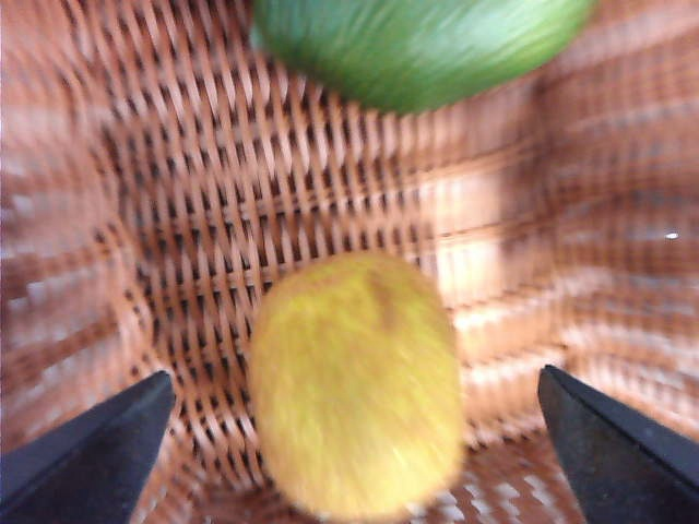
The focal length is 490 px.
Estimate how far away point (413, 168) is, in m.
0.154
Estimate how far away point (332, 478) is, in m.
0.114
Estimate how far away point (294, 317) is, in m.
0.112
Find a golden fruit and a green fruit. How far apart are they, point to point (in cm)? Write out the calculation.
Golden fruit: pixel (355, 383), depth ≈ 11.0 cm
Green fruit: pixel (421, 45), depth ≈ 10.7 cm
Difference in the image plane ≈ 7.5 cm
Depth difference = 11.0 - 10.7 = 0.3 cm
Total distance = sqrt(difference in the image plane^2 + depth difference^2) = sqrt(7.5^2 + 0.3^2) = 7.5 cm
